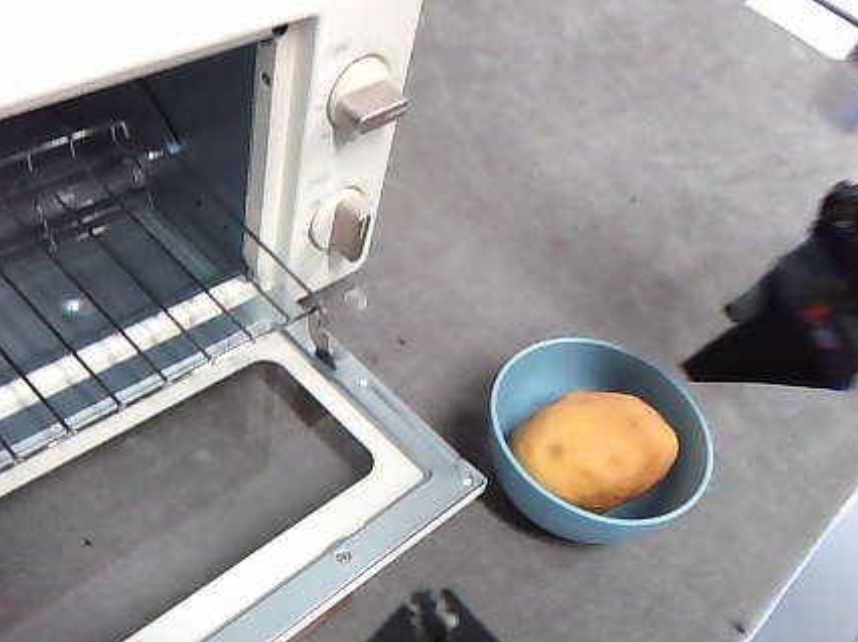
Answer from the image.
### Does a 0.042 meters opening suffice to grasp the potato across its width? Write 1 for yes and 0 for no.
0

